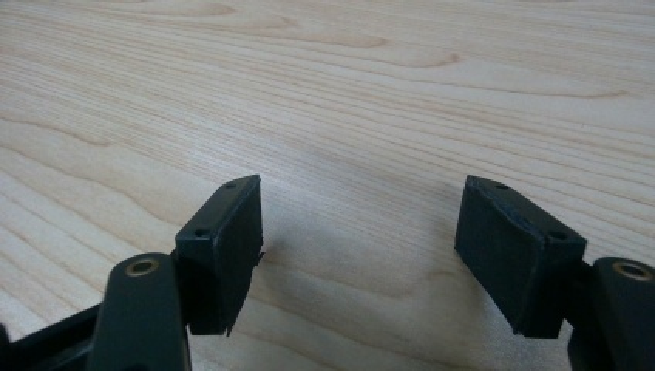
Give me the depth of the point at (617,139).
12.1 cm

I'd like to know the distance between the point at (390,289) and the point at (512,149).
6.9 cm

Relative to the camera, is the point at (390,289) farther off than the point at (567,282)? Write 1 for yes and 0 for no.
1

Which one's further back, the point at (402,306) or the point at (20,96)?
the point at (20,96)

